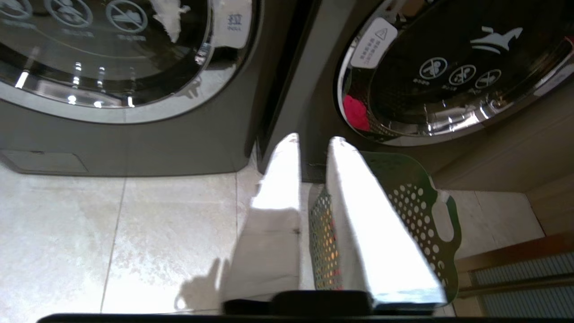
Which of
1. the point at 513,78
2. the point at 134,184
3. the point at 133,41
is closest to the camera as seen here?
the point at 133,41

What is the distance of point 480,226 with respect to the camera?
1.137 meters

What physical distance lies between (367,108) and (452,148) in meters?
0.408

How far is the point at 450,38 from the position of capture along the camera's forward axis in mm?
527

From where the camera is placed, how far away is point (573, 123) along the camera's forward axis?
80.7 cm

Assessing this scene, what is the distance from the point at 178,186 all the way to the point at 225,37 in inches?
21.75

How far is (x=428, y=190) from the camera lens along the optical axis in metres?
0.762

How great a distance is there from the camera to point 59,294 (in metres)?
0.704

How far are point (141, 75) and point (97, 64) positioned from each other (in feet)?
0.236

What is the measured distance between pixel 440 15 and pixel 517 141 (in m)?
0.630

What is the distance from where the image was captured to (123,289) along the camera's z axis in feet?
2.435

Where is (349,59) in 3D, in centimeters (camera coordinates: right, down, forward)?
(11.8, -19.4, 54.4)

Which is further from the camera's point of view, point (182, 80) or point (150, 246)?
point (150, 246)

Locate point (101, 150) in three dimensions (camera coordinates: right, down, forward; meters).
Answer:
(-0.462, -0.034, 0.729)

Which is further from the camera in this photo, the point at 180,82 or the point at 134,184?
the point at 134,184

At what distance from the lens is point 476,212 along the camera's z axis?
1172 millimetres

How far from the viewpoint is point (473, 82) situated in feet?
2.072
